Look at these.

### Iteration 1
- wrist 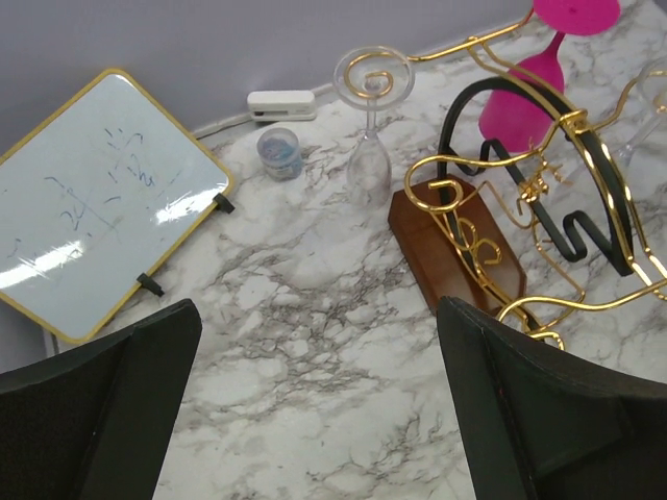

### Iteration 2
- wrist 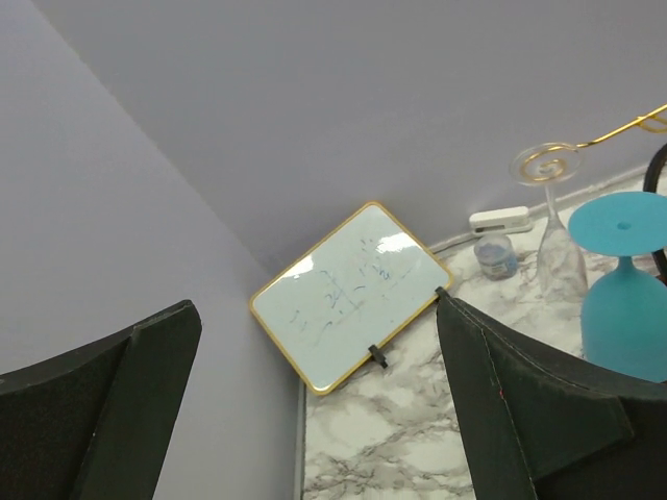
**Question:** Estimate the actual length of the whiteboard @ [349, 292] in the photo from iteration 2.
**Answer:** Maybe 0.298 m.

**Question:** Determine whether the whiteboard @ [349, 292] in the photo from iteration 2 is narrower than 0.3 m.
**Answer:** Yes

